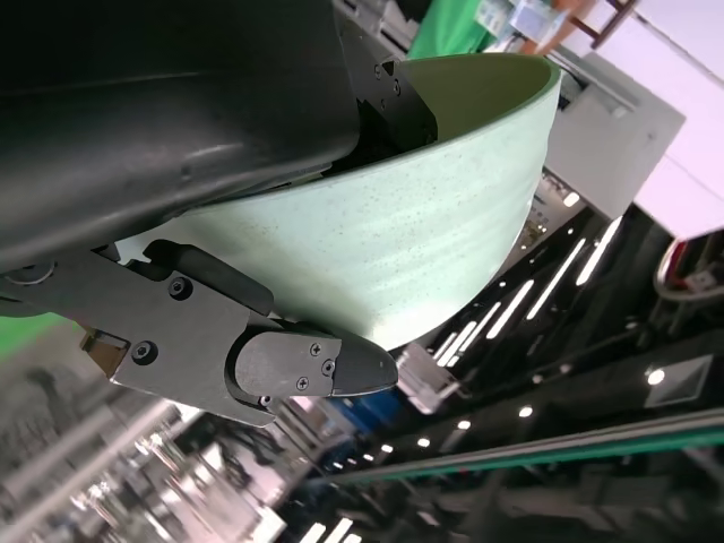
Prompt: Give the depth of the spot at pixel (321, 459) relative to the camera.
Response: 6.694 metres

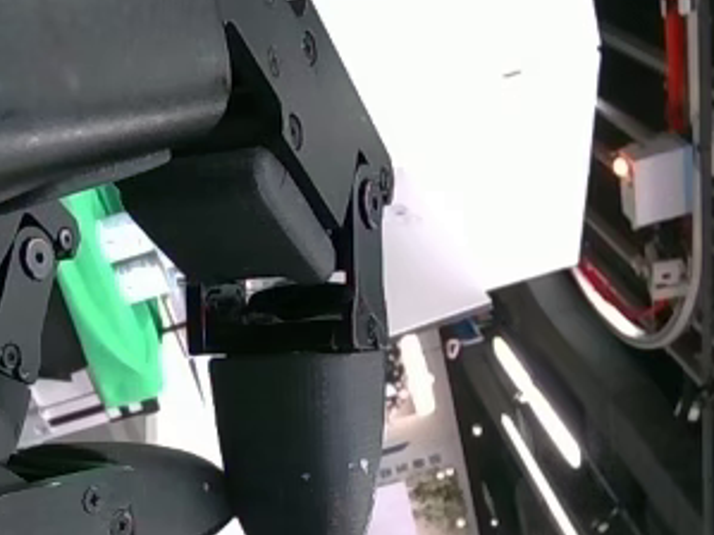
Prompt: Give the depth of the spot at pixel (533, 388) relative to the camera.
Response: 6.474 metres

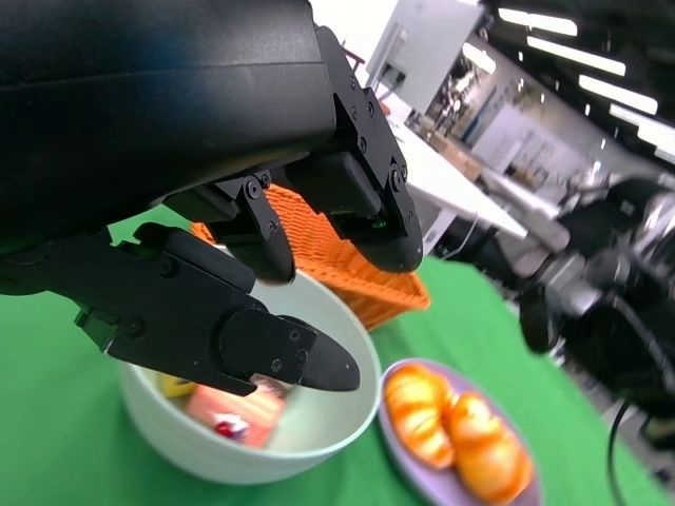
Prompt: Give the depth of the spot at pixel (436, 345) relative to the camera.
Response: 0.601 metres

